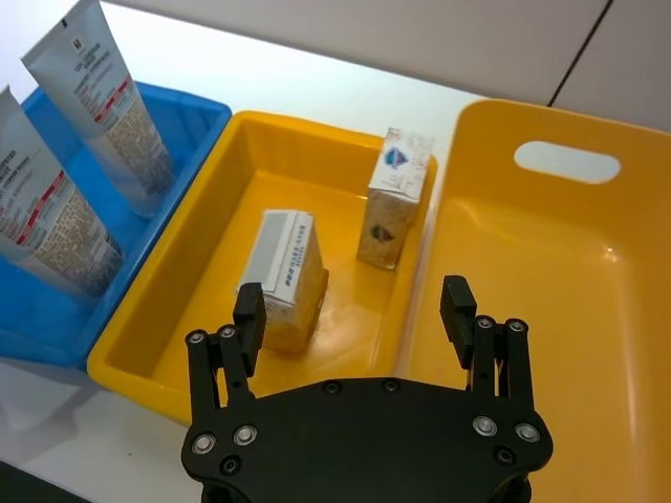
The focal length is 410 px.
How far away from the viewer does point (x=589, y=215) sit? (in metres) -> 0.361 metres
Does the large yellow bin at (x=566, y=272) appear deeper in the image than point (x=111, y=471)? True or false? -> true
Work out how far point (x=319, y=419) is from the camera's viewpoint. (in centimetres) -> 11.2 centimetres
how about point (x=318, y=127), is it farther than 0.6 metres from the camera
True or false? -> false
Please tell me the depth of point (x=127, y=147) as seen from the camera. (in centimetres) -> 28.2 centimetres
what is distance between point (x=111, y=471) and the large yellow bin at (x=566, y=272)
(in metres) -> 0.388 metres
